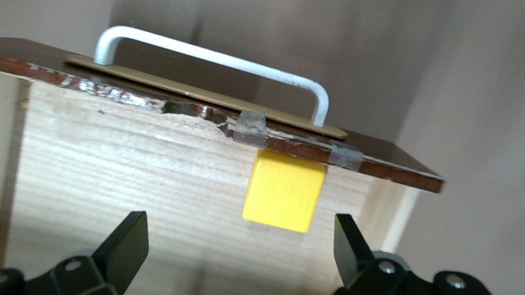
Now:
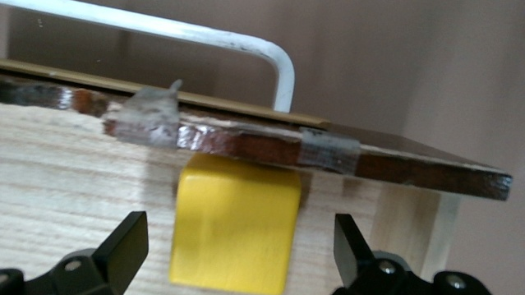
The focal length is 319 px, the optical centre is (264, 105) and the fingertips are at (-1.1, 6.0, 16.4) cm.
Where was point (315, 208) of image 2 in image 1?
[329, 184]
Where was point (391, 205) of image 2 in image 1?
[378, 188]
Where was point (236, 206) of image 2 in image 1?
[287, 180]
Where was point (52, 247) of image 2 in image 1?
[158, 191]
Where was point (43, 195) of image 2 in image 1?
[155, 158]
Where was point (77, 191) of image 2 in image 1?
[177, 158]
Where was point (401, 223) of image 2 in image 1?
[382, 199]
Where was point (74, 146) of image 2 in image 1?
[178, 129]
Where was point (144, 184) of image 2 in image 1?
[219, 157]
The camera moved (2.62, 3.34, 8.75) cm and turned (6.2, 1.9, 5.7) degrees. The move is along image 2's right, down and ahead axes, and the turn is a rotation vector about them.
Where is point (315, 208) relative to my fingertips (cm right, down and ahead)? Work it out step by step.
Same point in image 1: (329, 184)
Lens distortion: small
With the camera's turn undone = (329, 184) rotated by (-6.2, -1.9, -5.7) degrees = (329, 214)
Disparity in x = 329 - 315 = 14 px
Pixels from centre = 329 - 264 = 65 px
Depth = (focal length · move right - pixels from centre · move ahead) / disparity = (319 · 2.62 - 65 · 8.75) / 14 = (835.78 - 568.75) / 14 = 267.03 / 14 = 19.1 cm
Right of the camera = (x - centre x) · depth / focal length = (315 - 264) · 19.1 / 319 = 3.1 cm
Down from the camera = (y - centre y) · depth / focal length = (208 - 105) · 19.1 / 319 = 6.2 cm
From the fingertips = (right, down, depth) - fingertips = (3.1, 6.2, 19.1) - (-1.1, 6.0, 16.4) = (4.2, 0.2, 2.7) cm
Between the fingers? no
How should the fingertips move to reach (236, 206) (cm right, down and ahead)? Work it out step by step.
Same point in image 1: (287, 180)
Lens distortion: small
With the camera's turn undone = (287, 180) rotated by (-6.2, -1.9, -5.7) degrees = (286, 215)
Disparity in x = 286 - 236 = 50 px
Pixels from centre = 286 - 264 = 22 px
Depth = (focal length · move right - pixels from centre · move ahead) / disparity = (319 · 2.62 - 22 · 8.75) / 50 = (835.78 - 192.5) / 50 = 643.28 / 50 = 12.9 cm
Right of the camera = (x - centre x) · depth / focal length = (236 - 264) · 12.9 / 319 = -1.1 cm
Down from the camera = (y - centre y) · depth / focal length = (206 - 105) · 12.9 / 319 = 4.1 cm
From the fingertips = (right, down, depth) - fingertips = (-1.1, 4.1, 12.9) - (-1.1, 6.0, 16.4) = (0.0, -1.9, -3.5) cm
Between the fingers? no
